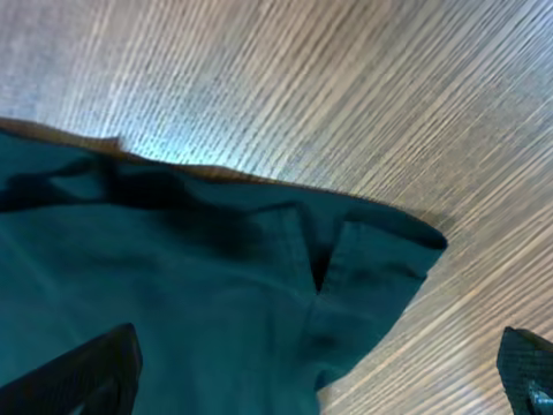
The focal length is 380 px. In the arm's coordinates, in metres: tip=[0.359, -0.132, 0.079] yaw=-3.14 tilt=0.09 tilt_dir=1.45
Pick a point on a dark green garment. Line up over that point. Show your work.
Dark green garment: pixel (260, 276)
Where the gripper would land: (331, 186)
Offset right in the image ~ -0.037 m
Offset up in the image ~ -0.052 m
Image right, in the arm's axes = (cos(yaw), sin(yaw)) = (cos(-3.14), sin(-3.14)) = (-1.000, -0.002)
Image up, in the arm's axes = (-sin(yaw), cos(yaw)) = (0.002, -1.000)
Move = offset right * image right + offset up * image up = -0.037 * (-1.000, -0.002) + (-0.052) * (0.002, -1.000) = (0.037, 0.052) m
Goal = tip + move = (0.359, -0.132) + (0.037, 0.052) = (0.396, -0.080) m
Length of the move = sqrt(0.037**2 + 0.052**2) = 0.064 m
Lined up already (within 0.02 m)? 0.064 >= 0.02, so no
